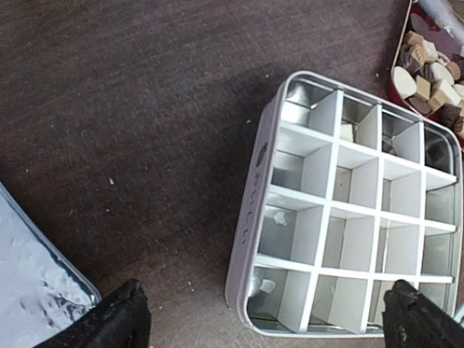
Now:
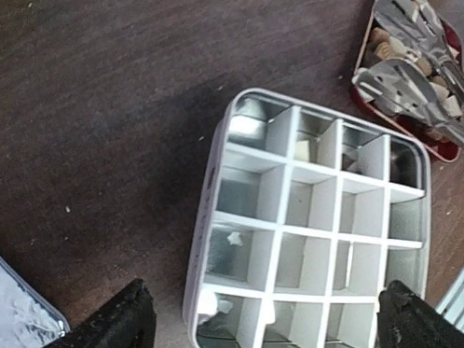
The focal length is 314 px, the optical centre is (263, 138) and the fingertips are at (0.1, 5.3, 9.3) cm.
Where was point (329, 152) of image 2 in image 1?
[371, 133]
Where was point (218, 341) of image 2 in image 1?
[259, 320]
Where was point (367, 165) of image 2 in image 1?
[403, 152]
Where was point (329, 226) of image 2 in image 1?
[372, 203]
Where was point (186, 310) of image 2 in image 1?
[232, 285]
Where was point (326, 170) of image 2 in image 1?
[369, 150]
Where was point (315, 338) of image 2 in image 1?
[359, 316]
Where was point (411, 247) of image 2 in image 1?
[446, 230]
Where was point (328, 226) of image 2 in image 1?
[371, 203]
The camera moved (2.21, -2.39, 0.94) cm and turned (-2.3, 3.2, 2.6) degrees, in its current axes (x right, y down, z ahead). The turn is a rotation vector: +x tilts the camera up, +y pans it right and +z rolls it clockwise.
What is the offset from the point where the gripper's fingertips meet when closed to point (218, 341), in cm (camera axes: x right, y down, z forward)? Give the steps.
Match in image 1: (259, 320)
Lens distortion: too large to triangulate
Estimated depth ≈ 19.3 cm
Right of the camera ≈ -3.3 cm
Down from the camera ≈ 14.6 cm
Offset = (right, down, depth) - fingertips = (-3.3, 14.6, 19.3) - (0.1, 5.3, 9.3) = (-3.4, 9.3, 10.0) cm
Between the fingers? no
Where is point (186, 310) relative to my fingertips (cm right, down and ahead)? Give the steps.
Match in image 1: (232, 285)
Lens distortion: too large to triangulate
Estimated depth ≈ 17.8 cm
Right of the camera ≈ -5.0 cm
Down from the camera ≈ 11.1 cm
Offset = (right, down, depth) - fingertips = (-5.0, 11.1, 17.8) - (0.1, 5.3, 9.3) = (-5.1, 5.8, 8.5) cm
Between the fingers? no
